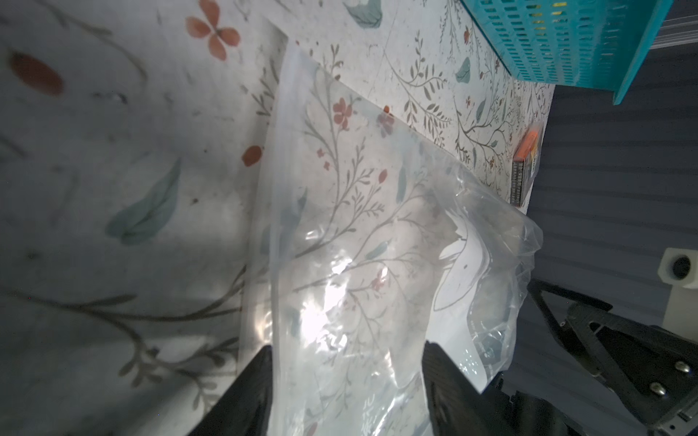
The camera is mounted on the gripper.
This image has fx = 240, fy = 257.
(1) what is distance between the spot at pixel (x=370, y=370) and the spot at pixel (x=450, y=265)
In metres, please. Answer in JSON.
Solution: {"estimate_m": 0.094}
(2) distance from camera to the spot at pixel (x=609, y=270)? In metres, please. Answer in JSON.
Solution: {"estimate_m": 0.559}
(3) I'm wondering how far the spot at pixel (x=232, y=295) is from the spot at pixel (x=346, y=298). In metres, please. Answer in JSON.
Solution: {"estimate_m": 0.070}
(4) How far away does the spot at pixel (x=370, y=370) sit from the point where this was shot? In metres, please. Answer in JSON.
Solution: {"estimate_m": 0.182}
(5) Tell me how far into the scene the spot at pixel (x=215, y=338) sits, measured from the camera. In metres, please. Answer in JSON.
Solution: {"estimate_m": 0.092}
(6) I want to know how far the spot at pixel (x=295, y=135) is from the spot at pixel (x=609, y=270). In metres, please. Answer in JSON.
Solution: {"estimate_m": 0.783}
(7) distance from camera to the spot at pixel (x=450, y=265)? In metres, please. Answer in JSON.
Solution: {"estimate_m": 0.182}
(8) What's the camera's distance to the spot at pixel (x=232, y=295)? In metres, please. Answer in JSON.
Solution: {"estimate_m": 0.093}
